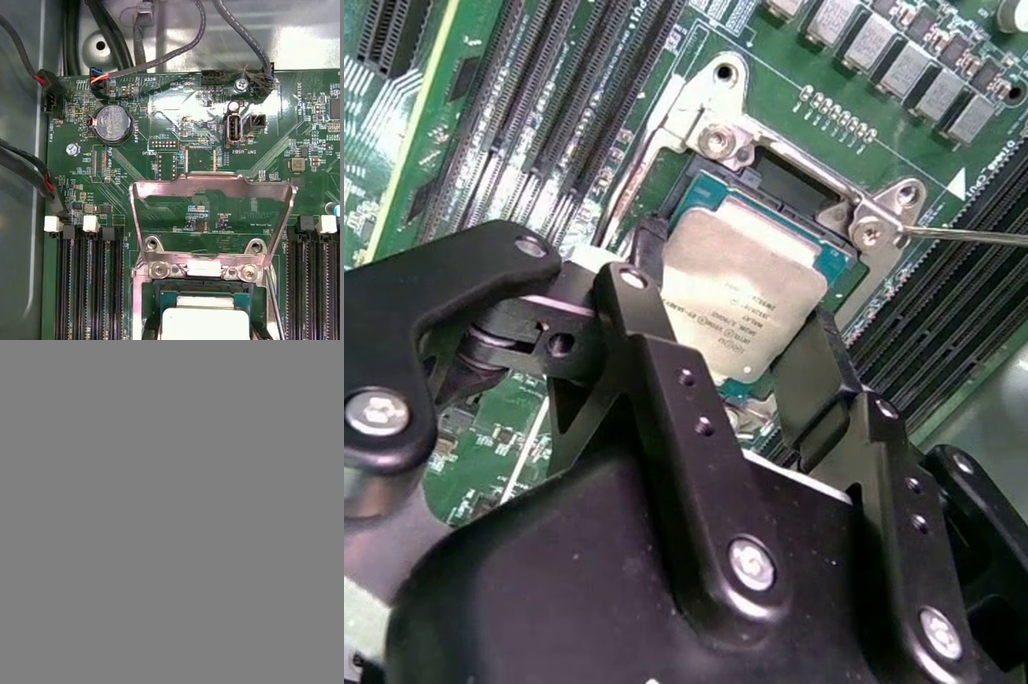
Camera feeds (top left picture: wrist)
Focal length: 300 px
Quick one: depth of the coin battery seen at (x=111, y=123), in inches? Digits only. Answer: 6.4
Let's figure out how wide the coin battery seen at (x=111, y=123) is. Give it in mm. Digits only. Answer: 23
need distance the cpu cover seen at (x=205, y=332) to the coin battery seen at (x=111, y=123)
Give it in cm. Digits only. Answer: 11.2
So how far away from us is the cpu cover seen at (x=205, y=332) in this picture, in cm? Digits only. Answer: 12.7
